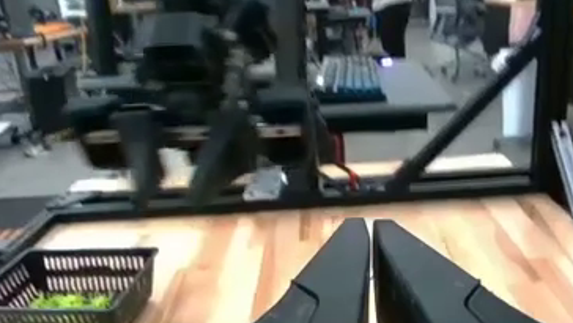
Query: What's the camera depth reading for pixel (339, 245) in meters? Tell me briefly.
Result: It's 0.090 meters away.
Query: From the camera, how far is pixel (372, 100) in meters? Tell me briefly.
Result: About 1.046 meters from the camera.
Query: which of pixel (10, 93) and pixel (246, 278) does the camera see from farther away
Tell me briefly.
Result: I'd go with pixel (10, 93).
